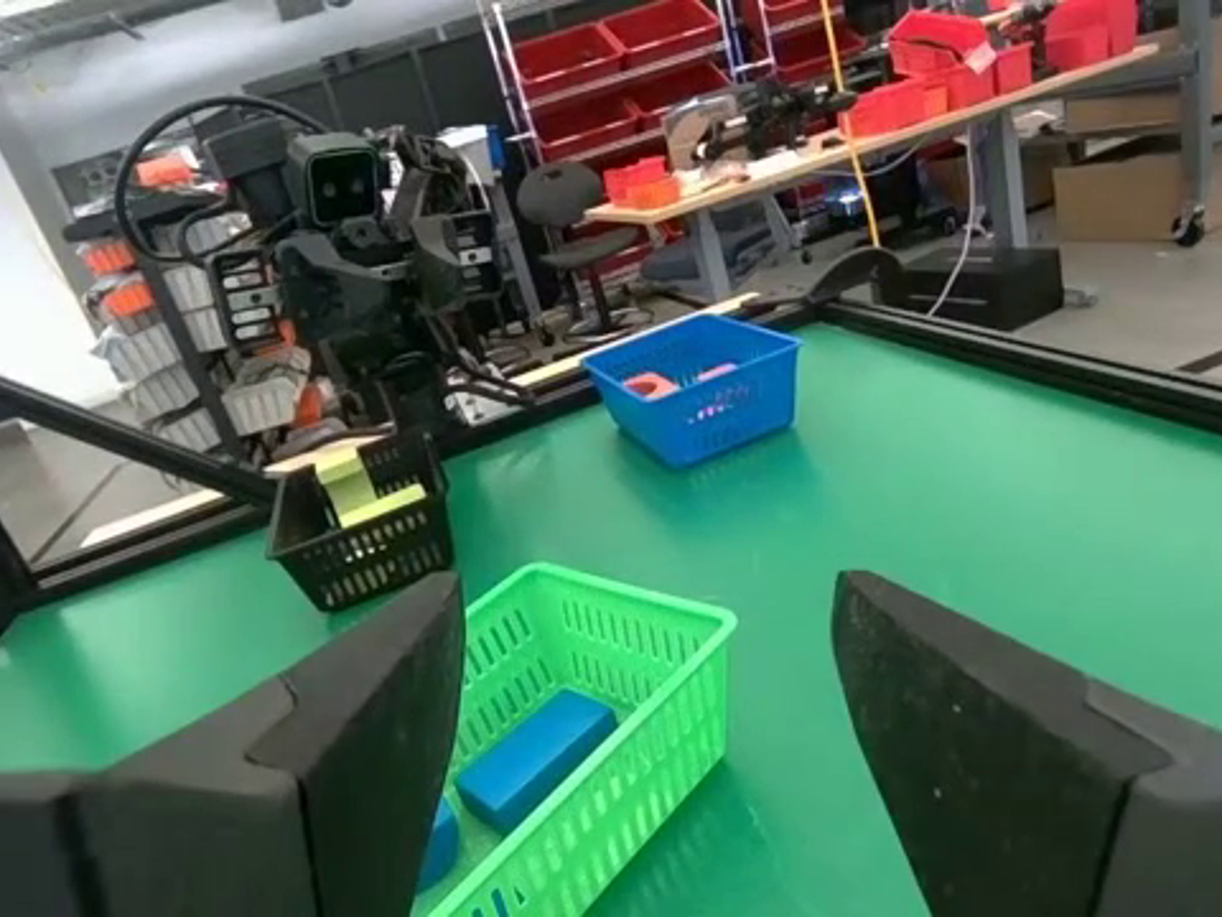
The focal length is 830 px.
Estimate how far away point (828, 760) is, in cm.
28.5
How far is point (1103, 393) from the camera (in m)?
0.454
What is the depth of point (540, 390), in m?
0.712
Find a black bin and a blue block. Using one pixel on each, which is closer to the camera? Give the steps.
Black bin: at (362, 561), depth ~ 47.3 cm
Blue block: at (507, 780), depth ~ 28.7 cm
Depths: 28.7 < 47.3
Closer to the camera: blue block
